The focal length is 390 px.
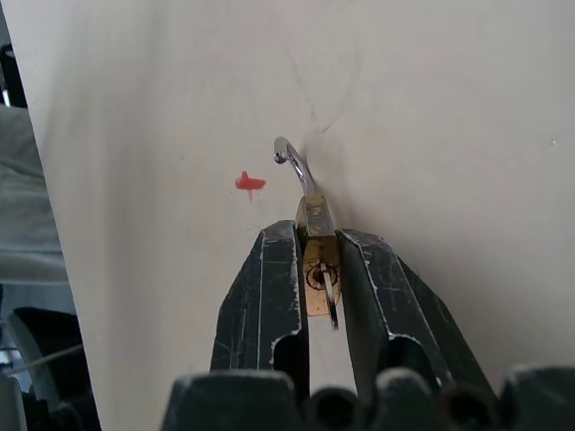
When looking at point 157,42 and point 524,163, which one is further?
point 157,42

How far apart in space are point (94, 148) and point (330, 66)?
0.160m

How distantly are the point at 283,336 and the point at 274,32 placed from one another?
11.0 cm

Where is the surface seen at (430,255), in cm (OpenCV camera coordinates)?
(3.3, 0.9, 9.0)

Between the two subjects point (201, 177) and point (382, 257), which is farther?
point (201, 177)

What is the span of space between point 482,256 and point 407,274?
17 mm

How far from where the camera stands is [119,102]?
20.6cm

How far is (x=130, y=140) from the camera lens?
0.195 m

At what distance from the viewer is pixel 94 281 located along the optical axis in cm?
20.8

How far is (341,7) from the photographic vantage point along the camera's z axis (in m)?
0.117

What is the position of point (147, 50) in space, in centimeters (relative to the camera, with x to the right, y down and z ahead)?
(-6.7, -7.9, 18.9)

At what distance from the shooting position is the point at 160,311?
0.542ft

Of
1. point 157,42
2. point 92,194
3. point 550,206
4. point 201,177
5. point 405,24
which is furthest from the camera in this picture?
point 92,194

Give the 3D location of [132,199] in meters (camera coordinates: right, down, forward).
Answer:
(-0.075, -0.008, 0.190)

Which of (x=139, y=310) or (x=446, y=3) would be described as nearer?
(x=446, y=3)

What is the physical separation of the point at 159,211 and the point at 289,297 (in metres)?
0.121

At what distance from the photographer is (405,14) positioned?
4.08 inches

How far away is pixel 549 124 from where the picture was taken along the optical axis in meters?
0.080

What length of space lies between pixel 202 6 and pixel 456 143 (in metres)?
0.123

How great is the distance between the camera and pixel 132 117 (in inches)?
7.72

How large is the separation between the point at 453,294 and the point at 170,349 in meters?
0.117

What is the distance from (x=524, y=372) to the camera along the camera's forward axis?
0.056 m

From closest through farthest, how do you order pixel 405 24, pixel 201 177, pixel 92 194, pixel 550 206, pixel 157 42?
pixel 550 206 < pixel 405 24 < pixel 201 177 < pixel 157 42 < pixel 92 194
